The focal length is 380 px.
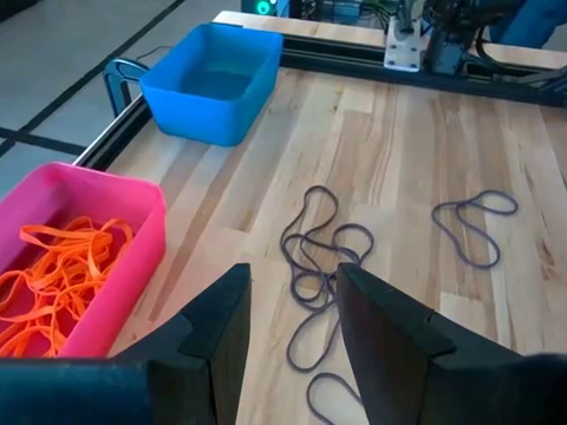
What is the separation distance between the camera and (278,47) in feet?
1.653

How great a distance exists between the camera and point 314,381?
27.9 cm

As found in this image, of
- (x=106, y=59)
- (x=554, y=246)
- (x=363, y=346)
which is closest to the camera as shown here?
(x=363, y=346)

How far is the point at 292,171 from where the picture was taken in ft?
1.416

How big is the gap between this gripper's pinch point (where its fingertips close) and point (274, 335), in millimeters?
207

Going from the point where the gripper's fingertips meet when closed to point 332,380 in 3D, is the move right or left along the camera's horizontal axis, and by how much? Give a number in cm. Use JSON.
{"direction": "right", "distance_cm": 3.1}

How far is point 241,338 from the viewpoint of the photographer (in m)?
0.083

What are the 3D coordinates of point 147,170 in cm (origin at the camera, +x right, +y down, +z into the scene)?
(-15.4, -4.7, 42.5)

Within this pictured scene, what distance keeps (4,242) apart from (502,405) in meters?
0.365

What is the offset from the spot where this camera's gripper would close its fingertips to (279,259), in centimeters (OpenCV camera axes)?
(-0.8, 2.3, 24.2)

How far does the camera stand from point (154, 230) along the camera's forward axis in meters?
0.309

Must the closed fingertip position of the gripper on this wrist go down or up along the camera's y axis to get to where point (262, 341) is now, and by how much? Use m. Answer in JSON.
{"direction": "down", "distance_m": 0.081}

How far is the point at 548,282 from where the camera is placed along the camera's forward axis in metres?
0.346

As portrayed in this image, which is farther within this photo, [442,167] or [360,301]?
[442,167]

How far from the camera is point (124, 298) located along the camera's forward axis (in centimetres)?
28.7

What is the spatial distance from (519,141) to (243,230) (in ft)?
1.190

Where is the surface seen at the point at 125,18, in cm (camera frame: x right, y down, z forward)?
(-118.7, -146.2, 280.8)

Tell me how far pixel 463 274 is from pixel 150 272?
277mm

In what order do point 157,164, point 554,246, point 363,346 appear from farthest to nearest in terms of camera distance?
point 157,164 → point 554,246 → point 363,346

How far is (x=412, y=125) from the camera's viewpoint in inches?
19.63

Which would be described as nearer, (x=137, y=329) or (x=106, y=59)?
(x=137, y=329)

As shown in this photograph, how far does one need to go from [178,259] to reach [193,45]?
32.9cm

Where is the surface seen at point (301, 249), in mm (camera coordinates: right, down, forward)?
(16, 34, 356)

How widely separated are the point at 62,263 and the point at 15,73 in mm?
2568

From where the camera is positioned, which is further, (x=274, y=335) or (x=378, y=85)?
(x=378, y=85)

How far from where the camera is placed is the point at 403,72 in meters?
0.557

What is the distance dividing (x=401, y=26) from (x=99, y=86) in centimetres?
201.2
